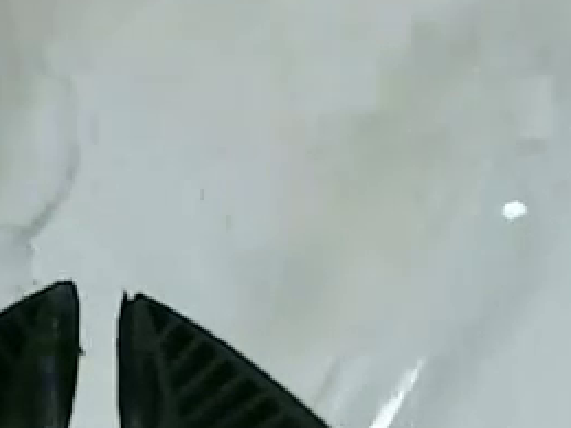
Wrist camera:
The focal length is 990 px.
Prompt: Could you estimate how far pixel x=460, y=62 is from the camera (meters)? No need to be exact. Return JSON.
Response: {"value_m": 0.18}

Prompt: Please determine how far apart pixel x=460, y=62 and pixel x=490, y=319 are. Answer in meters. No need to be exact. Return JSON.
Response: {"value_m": 0.05}

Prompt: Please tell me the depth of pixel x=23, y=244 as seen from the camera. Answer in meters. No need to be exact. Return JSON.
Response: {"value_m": 0.18}

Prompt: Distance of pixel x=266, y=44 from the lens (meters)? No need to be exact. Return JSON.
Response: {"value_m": 0.18}

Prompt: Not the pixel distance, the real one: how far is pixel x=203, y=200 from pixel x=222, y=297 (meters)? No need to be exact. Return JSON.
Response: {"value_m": 0.02}

